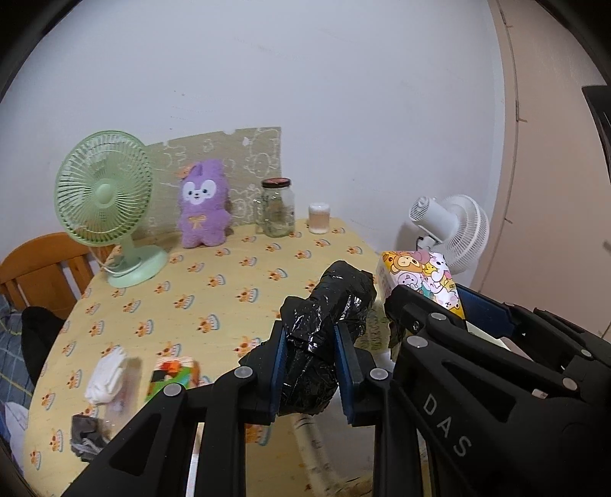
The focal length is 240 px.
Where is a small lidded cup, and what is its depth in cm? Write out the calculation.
Location: (319, 218)
Edge pixels: (318, 233), (319, 204)
Apparent size = √((319 - 318)² + (233 - 204)²) = 29 px
Real size ≈ 7.6 cm
Depth = focal length · real size / apparent size = 240 · 7.6 / 29 = 62.9 cm
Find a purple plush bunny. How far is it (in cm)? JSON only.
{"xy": [204, 207], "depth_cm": 50.4}
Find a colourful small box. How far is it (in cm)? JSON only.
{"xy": [174, 377], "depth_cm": 21.1}
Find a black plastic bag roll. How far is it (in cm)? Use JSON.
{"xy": [325, 329], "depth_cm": 10.8}
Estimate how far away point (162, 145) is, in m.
0.474
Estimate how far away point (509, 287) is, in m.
0.841
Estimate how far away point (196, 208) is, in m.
0.499
